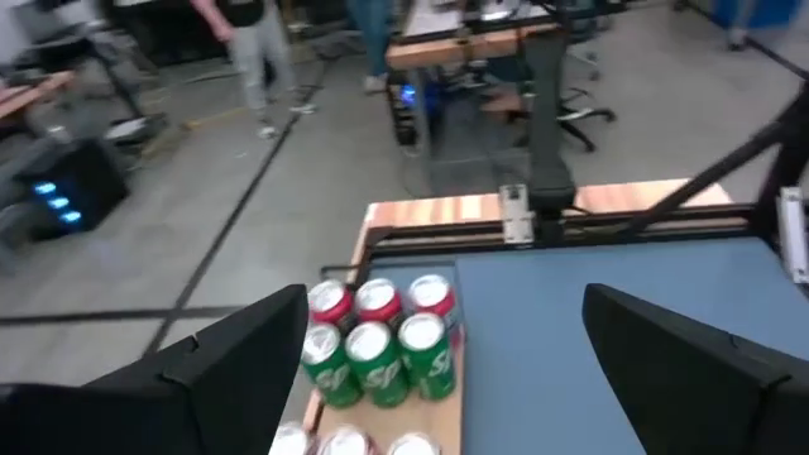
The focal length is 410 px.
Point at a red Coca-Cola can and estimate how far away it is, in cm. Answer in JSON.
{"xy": [431, 292], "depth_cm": 55.3}
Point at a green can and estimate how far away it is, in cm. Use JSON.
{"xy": [372, 348], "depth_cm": 49.9}
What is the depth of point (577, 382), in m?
0.591
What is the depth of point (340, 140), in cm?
303.8
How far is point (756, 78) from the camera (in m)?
2.637
